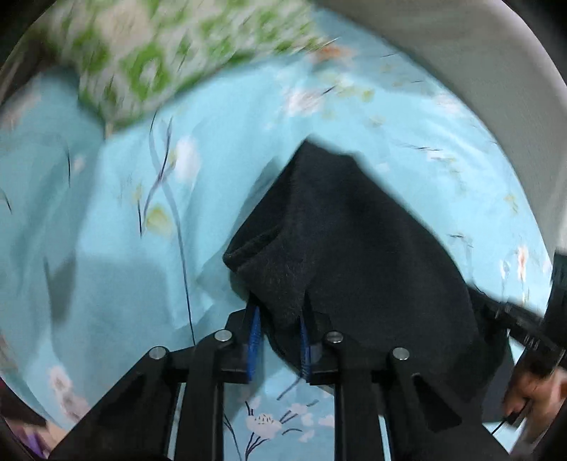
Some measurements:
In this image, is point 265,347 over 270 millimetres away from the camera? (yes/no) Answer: no
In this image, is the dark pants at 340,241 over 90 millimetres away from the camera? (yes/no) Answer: yes
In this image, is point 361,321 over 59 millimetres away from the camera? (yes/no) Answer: yes
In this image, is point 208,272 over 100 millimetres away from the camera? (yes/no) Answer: yes
